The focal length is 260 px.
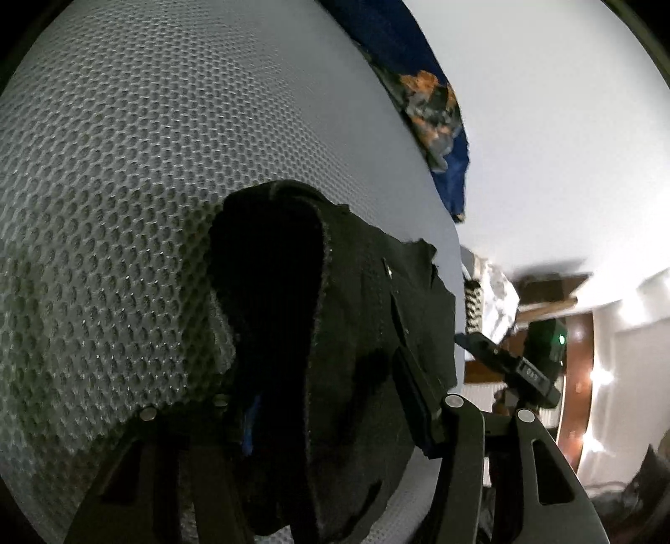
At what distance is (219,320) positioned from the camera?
0.296 ft

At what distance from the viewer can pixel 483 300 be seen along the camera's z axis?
47.55 inches

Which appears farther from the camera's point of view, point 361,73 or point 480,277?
point 480,277

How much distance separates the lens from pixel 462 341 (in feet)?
1.10

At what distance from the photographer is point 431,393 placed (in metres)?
0.08

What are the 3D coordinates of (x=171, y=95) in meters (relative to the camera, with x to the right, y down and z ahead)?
(-0.069, -0.079, 0.069)

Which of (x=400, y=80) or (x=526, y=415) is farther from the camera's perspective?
(x=400, y=80)

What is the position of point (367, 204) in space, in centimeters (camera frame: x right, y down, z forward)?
(2.7, -6.6, 21.1)

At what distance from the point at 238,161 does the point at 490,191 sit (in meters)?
0.91

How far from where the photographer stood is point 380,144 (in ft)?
0.87

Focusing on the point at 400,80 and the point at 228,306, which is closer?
the point at 228,306

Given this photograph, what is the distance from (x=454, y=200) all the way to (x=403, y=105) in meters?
0.39

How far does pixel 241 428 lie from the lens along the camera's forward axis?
0.06 m

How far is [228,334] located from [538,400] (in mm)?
348

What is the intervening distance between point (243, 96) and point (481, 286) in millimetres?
1382

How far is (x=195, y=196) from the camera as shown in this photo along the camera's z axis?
84 millimetres

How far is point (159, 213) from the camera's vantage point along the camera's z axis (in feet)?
0.23

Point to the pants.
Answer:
[356,313]
